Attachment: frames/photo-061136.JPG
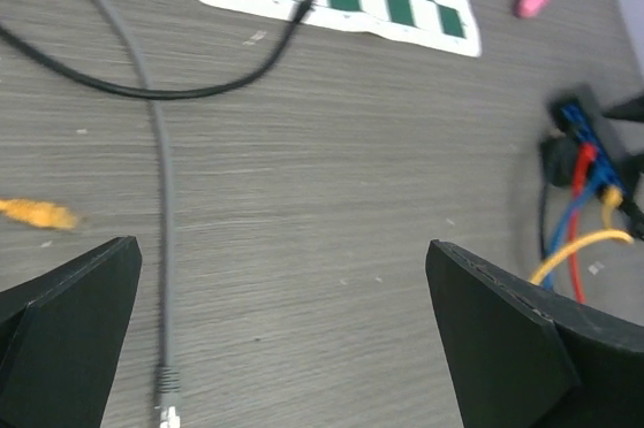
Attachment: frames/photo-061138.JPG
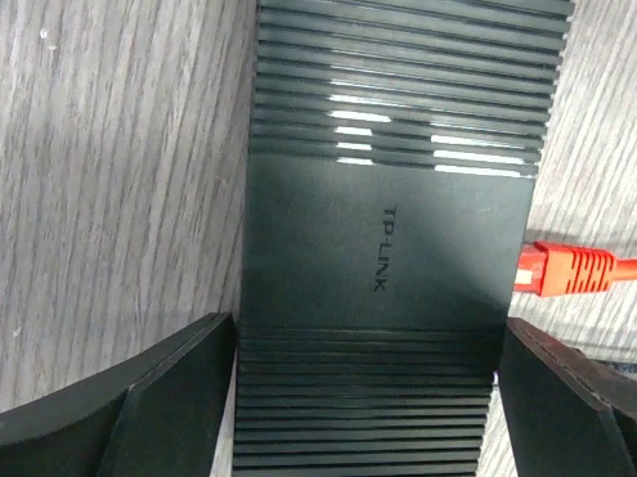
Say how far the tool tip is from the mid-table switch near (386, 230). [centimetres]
3.6
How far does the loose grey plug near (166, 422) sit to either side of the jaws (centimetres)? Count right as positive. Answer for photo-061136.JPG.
-6.7
